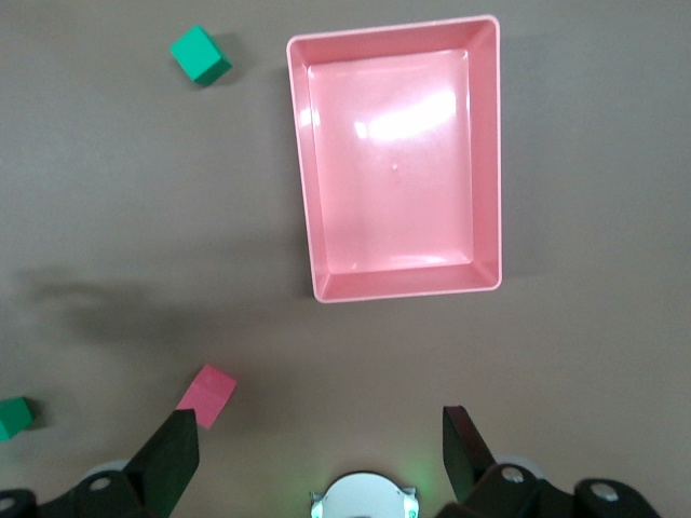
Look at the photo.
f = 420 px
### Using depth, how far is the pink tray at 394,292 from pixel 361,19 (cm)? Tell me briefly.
The direct distance between the pink tray at 394,292 and pixel 361,19 works out to 36.7 cm.

